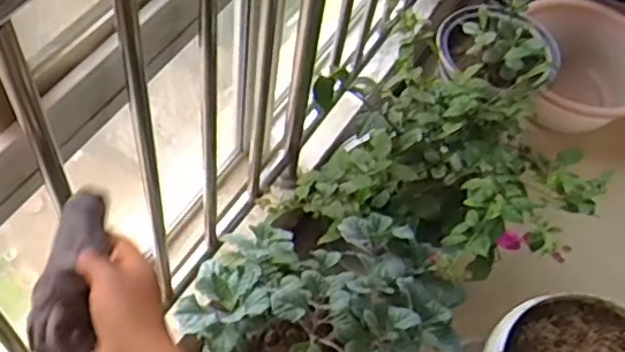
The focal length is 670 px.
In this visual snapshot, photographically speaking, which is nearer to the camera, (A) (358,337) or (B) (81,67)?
(B) (81,67)

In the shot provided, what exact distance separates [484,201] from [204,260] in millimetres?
475

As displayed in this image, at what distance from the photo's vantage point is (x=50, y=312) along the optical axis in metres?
0.464

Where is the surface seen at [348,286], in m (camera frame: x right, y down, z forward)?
(0.049, 0.159, 0.974)

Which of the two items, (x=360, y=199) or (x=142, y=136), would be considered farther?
(x=360, y=199)

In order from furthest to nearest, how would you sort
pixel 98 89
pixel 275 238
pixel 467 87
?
pixel 467 87 > pixel 275 238 > pixel 98 89

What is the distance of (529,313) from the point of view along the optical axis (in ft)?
3.606

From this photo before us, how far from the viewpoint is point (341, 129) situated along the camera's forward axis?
53.74 inches

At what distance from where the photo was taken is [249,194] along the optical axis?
3.870 ft

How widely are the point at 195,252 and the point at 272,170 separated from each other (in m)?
0.218

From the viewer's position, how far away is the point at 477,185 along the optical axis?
1.174m

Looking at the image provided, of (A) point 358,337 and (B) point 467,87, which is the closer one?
(A) point 358,337

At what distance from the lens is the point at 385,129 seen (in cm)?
123.6

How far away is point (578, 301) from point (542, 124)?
30.80 inches

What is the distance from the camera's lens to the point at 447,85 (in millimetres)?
1396

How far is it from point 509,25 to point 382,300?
0.709 m

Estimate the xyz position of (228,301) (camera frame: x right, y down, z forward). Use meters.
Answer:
(-0.130, 0.193, 1.021)

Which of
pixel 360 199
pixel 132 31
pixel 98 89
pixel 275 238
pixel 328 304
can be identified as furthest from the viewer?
pixel 360 199

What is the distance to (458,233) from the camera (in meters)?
1.118

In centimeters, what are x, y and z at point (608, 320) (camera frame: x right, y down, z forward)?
(45.2, 22.2, 110.3)

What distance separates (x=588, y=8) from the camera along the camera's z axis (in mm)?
1760

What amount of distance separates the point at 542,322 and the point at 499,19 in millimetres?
635

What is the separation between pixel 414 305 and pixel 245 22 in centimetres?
49.9
